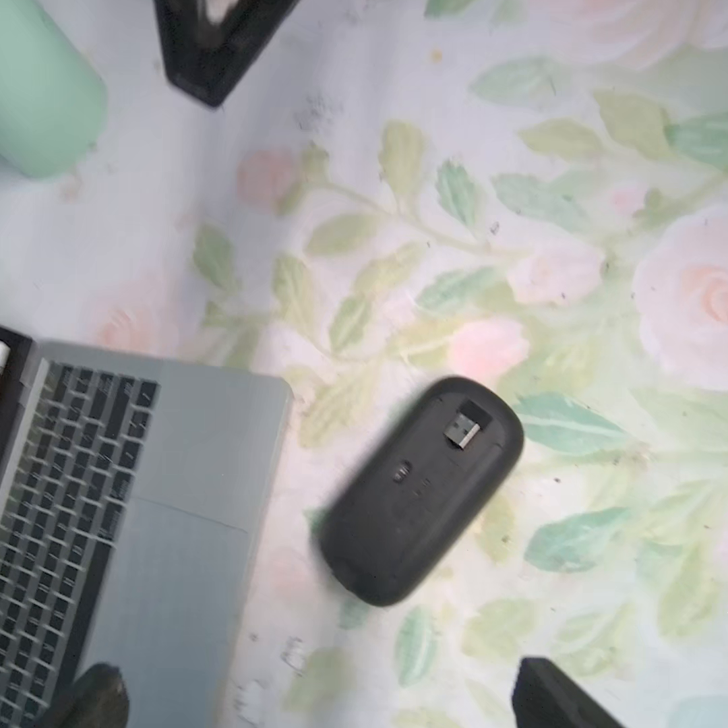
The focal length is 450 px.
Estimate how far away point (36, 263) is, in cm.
35.8
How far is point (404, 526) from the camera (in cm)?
21.1
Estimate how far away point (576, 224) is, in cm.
23.8
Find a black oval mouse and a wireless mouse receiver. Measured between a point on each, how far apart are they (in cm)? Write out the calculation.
Black oval mouse: pixel (422, 489), depth ≈ 21.3 cm
Wireless mouse receiver: pixel (467, 429), depth ≈ 21.2 cm
Difference in the image plane ≈ 3.4 cm
Depth difference = 21.3 - 21.2 = 0.1 cm
Distance = √(difference in the image plane² + depth difference²) = √(3.4² + 0.1²) = 3.4 cm
